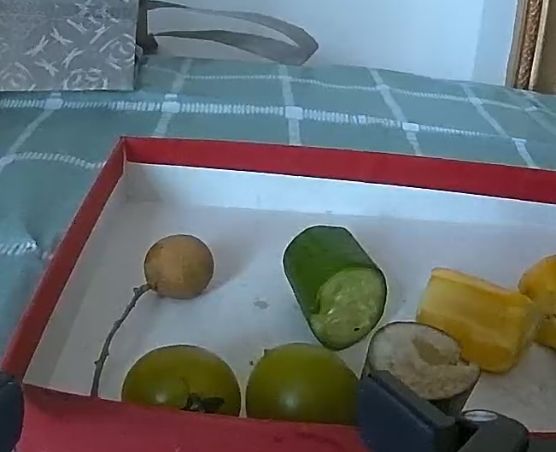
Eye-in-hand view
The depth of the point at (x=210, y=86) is five hundred twenty-one millimetres.
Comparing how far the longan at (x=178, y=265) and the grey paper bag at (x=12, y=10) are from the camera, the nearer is the longan.
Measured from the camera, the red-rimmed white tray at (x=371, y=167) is three hundred thirty-two millimetres away.
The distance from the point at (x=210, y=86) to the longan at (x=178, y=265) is three hundred four millimetres.
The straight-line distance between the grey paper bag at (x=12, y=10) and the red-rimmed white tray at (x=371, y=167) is three hundred five millimetres.
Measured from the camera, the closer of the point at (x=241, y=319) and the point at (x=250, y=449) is the point at (x=250, y=449).
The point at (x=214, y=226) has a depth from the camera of three hundred fourteen millimetres.
